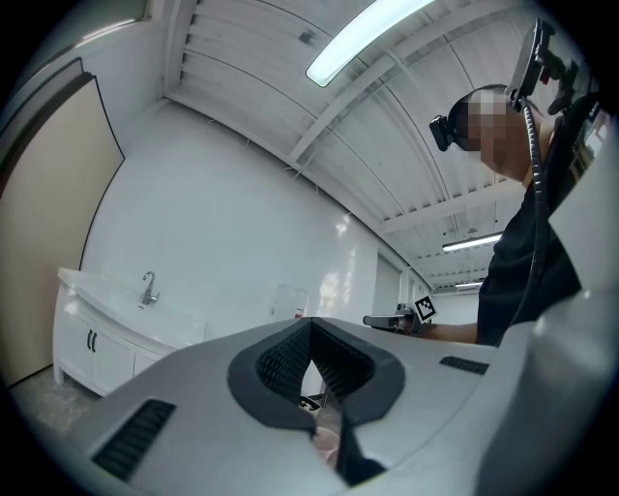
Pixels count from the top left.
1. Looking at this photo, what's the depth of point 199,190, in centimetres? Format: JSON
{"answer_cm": 115}
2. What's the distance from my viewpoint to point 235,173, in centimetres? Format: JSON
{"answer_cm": 139}
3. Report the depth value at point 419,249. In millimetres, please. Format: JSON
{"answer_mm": 2999}
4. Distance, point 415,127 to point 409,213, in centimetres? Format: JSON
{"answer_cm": 139}
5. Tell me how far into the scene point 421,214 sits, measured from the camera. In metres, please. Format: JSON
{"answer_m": 1.93}
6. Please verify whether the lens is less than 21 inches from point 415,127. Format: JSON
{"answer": false}
